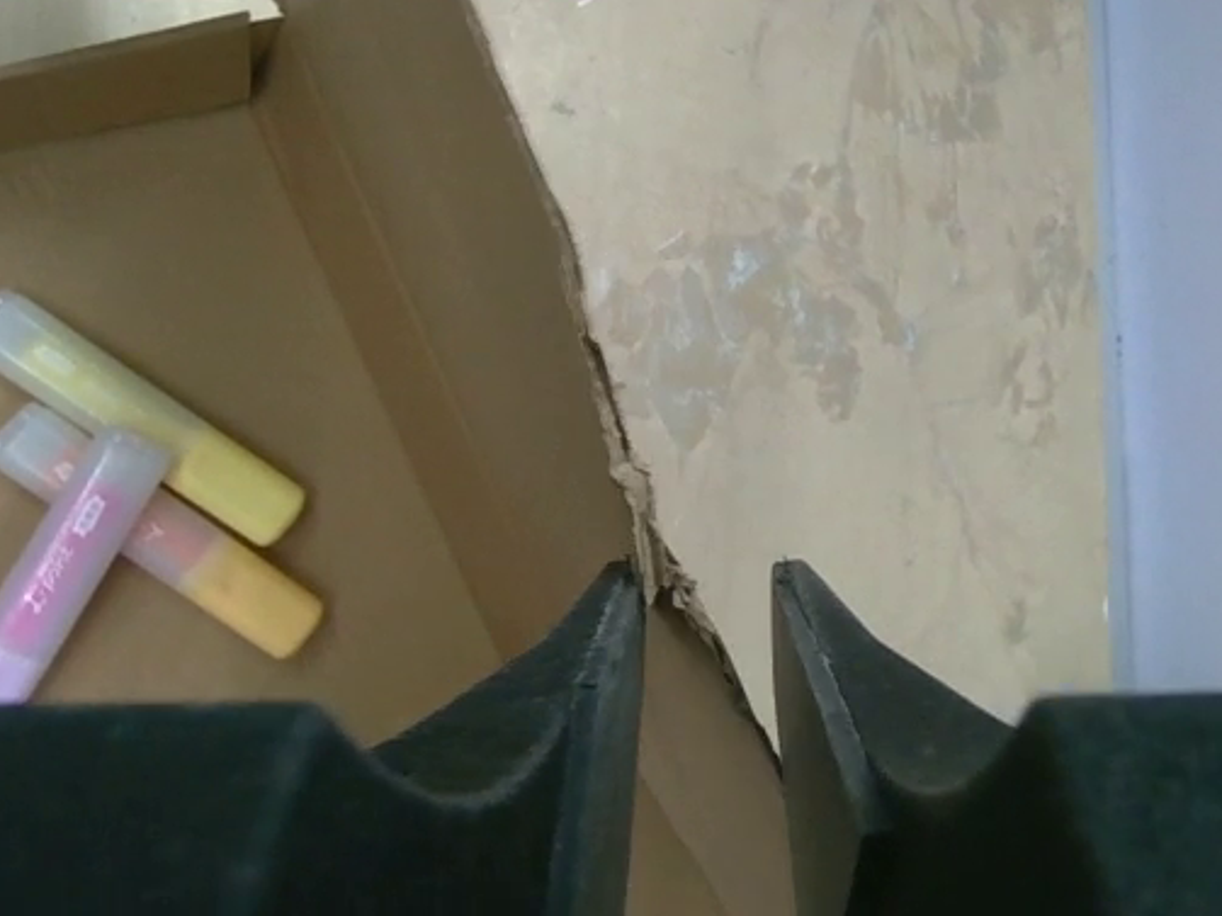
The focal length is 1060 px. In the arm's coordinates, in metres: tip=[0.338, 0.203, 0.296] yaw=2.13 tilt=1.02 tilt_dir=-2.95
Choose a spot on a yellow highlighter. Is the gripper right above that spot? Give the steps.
Yellow highlighter: at (20, 343)
Going straight down, the gripper lands at: (330, 484)
Offset right in the picture ~ -0.101 m
Offset up in the picture ~ 0.046 m
Picture right, in the arm's axes = (cos(yaw), sin(yaw)) = (cos(2.13), sin(2.13)) = (-0.531, 0.848)
Picture up, in the arm's axes = (-sin(yaw), cos(yaw)) = (-0.848, -0.531)
Move = offset right * picture right + offset up * picture up = -0.101 * (-0.531, 0.848) + 0.046 * (-0.848, -0.531) = (0.015, -0.110) m
New position = tip + move = (0.338, 0.203) + (0.015, -0.110) = (0.353, 0.093) m
Distance to move = sqrt(0.015**2 + (-0.110)**2) = 0.111 m
Lined up (within 0.02 m)? 0.111 >= 0.02, so no
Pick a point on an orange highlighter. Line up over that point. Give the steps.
Orange highlighter: at (200, 562)
Going straight down, the gripper lands at: (330, 484)
Offset right in the picture ~ -0.045 m
Offset up in the picture ~ -0.025 m
Picture right, in the arm's axes = (cos(yaw), sin(yaw)) = (cos(2.13), sin(2.13)) = (-0.531, 0.848)
Picture up, in the arm's axes = (-sin(yaw), cos(yaw)) = (-0.848, -0.531)
Move = offset right * picture right + offset up * picture up = -0.045 * (-0.531, 0.848) + (-0.025) * (-0.848, -0.531) = (0.045, -0.025) m
New position = tip + move = (0.338, 0.203) + (0.045, -0.025) = (0.383, 0.178) m
Distance to move = sqrt(0.045**2 + (-0.025)**2) = 0.051 m
Lined up to begin with (within 0.02 m)? 0.051 >= 0.02, so no
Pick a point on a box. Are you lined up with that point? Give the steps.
Box: at (251, 188)
Going straight down, the gripper lands at: (330, 484)
Offset right in the picture ~ -0.032 m
Offset up in the picture ~ 0.110 m
Picture right, in the arm's axes = (cos(yaw), sin(yaw)) = (cos(2.13), sin(2.13)) = (-0.531, 0.848)
Picture up, in the arm's axes = (-sin(yaw), cos(yaw)) = (-0.848, -0.531)
Move = offset right * picture right + offset up * picture up = -0.032 * (-0.531, 0.848) + 0.110 * (-0.848, -0.531) = (-0.076, -0.086) m
New position = tip + move = (0.338, 0.203) + (-0.076, -0.086) = (0.262, 0.117) m
Distance to move = sqrt((-0.076)**2 + (-0.086)**2) = 0.115 m
Lined up (within 0.02 m)? 0.115 >= 0.02, so no
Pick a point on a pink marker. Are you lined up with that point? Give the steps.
Pink marker: at (27, 623)
Going straight down, the gripper lands at: (330, 484)
Offset right in the picture ~ -0.092 m
Offset up in the picture ~ -0.040 m
Picture right, in the arm's axes = (cos(yaw), sin(yaw)) = (cos(2.13), sin(2.13)) = (-0.531, 0.848)
Picture up, in the arm's axes = (-sin(yaw), cos(yaw)) = (-0.848, -0.531)
Move = offset right * picture right + offset up * picture up = -0.092 * (-0.531, 0.848) + (-0.040) * (-0.848, -0.531) = (0.083, -0.057) m
New position = tip + move = (0.338, 0.203) + (0.083, -0.057) = (0.421, 0.146) m
Distance to move = sqrt(0.083**2 + (-0.057)**2) = 0.101 m
Lined up (within 0.02 m)? 0.101 >= 0.02, so no
